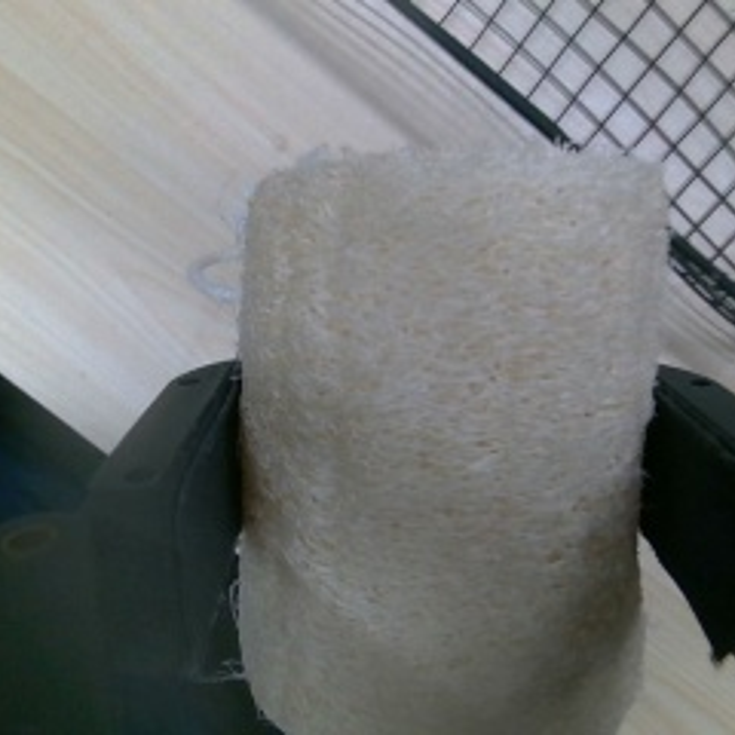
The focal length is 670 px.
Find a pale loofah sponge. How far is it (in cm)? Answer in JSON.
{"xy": [454, 277], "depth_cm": 6.9}
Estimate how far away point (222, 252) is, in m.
0.26
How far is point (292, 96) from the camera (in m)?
0.24
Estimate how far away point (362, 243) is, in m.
0.07
